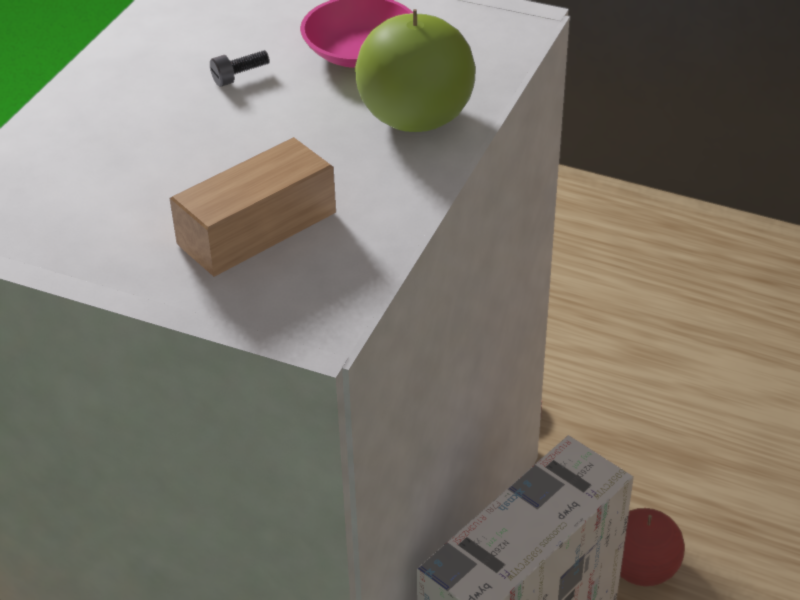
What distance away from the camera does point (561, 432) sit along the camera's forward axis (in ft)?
4.308

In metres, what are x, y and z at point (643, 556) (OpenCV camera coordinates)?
(0.193, 0.203, 1.150)

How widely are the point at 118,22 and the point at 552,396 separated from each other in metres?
0.562

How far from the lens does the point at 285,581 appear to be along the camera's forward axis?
34.64 inches

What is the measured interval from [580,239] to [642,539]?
0.438m

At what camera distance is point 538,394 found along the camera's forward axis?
1.222 meters

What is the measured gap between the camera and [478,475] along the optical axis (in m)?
1.087

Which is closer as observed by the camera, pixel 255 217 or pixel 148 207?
pixel 255 217

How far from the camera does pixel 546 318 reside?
1.172 m

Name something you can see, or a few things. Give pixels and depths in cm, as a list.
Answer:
- bolt [238, 65]: 92.7 cm
- block [253, 205]: 78.5 cm

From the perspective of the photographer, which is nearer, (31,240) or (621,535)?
(31,240)

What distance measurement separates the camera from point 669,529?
1.161 meters

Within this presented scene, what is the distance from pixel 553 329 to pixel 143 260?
0.674m

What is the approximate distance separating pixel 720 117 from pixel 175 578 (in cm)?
80.9

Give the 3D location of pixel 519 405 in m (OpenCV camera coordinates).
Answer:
(0.096, 0.084, 1.161)

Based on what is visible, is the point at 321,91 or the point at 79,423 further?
the point at 321,91

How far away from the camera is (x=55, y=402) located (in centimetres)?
85.4

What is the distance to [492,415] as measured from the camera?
3.539 ft
